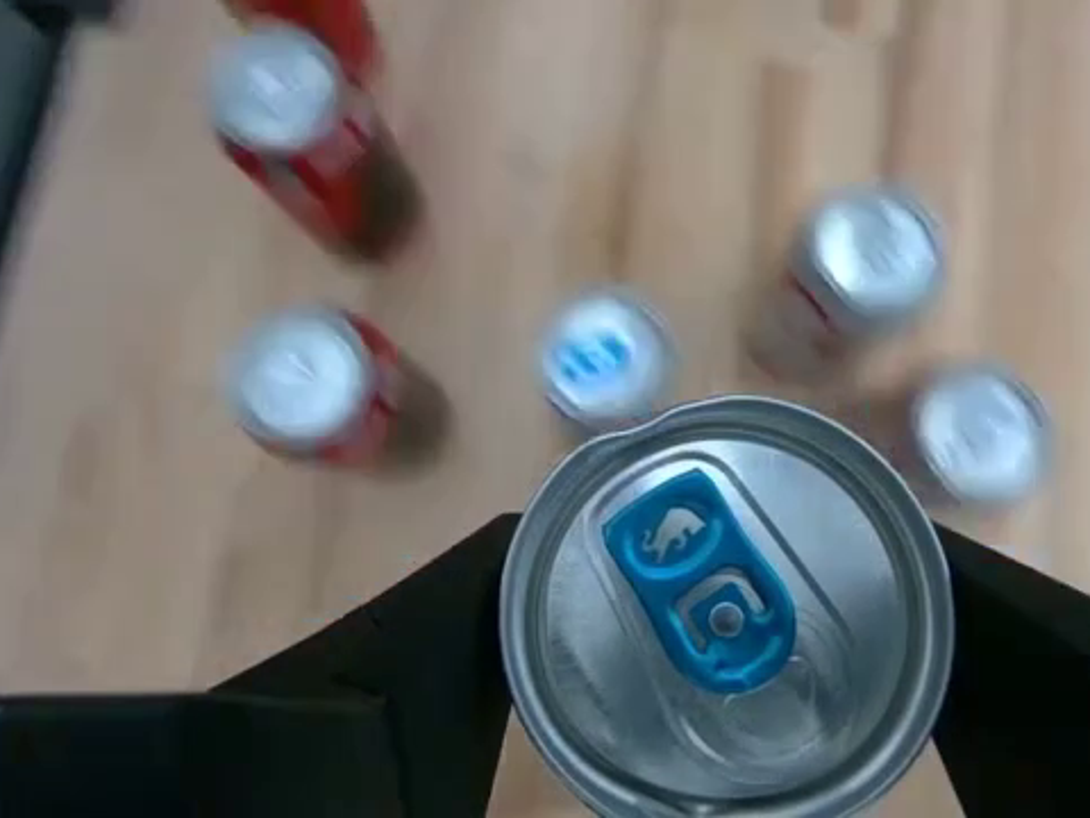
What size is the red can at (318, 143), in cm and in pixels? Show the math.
Actual size ≈ 11.6 cm
Edge pixels: (224, 49), (406, 231)
Size in pixels = √((406 - 224)² + (231 - 49)²) = 257 px
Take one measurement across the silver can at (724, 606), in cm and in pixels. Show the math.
Actual size ≈ 5.1 cm
Edge pixels: (502, 606), (950, 606)
Size in pixels = 950 - 502 = 448 px
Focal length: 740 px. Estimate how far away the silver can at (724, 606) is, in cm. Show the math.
Distance from the camera = focal length · actual size / size in pixels = 740 · 5.1 / 448 = 8.4 cm
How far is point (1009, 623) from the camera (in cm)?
7.5
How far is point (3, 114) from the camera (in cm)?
41.5
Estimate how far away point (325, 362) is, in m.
0.280
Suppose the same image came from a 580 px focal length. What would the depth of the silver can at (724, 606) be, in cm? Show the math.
Distance from the camera = focal length · actual size / size in pixels = 580 · 5.1 / 448 = 6.6 cm
